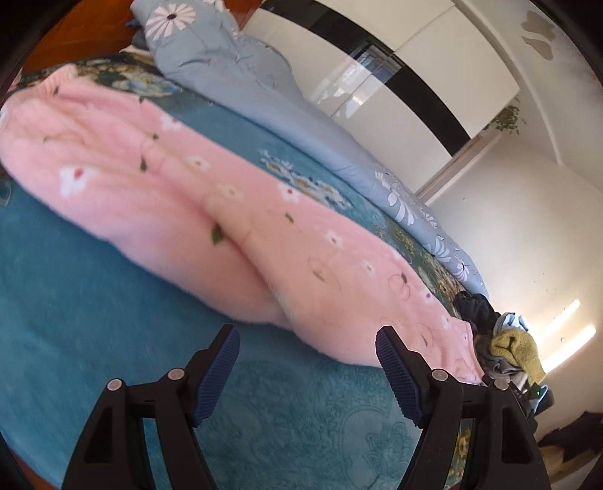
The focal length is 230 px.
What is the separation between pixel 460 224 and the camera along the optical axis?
2481 millimetres

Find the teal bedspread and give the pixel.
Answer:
[94,302]

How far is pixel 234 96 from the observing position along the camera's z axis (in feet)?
1.473

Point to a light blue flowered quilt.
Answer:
(264, 94)

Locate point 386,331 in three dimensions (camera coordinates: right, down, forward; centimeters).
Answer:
(3.9, 3.2, 10.4)

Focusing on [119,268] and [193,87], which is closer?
[119,268]

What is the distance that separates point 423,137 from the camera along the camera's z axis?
1527mm

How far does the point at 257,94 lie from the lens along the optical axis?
51.4 cm

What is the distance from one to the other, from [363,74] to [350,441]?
1945 mm

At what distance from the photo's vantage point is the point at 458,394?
5.8 cm

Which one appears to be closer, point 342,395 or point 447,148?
point 342,395

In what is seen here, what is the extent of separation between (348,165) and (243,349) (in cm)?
54.8

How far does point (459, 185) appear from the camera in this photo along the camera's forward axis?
2707 millimetres

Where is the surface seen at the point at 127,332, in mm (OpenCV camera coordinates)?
(-109, 41, 108)

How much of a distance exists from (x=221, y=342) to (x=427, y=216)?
1.106 m

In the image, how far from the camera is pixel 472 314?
516 millimetres

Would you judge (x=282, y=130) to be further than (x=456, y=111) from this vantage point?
No

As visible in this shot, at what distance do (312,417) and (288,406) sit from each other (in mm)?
23

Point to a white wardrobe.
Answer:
(396, 68)

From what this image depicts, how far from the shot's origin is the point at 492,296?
5.662ft
